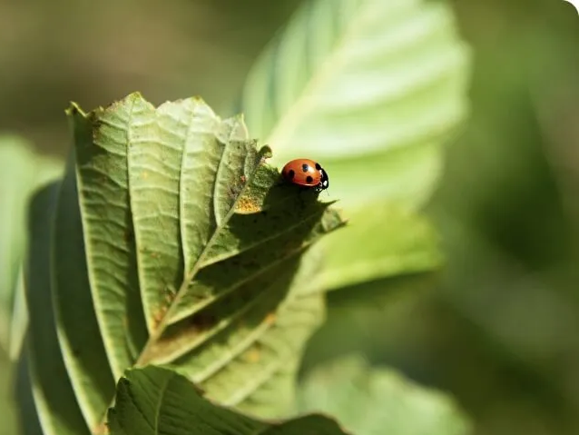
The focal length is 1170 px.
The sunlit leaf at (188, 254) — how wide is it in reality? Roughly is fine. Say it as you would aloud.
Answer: Five centimetres.
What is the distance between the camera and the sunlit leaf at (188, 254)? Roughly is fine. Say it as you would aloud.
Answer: Seventeen centimetres.
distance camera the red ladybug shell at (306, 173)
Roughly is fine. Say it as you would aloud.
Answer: Seventeen centimetres.
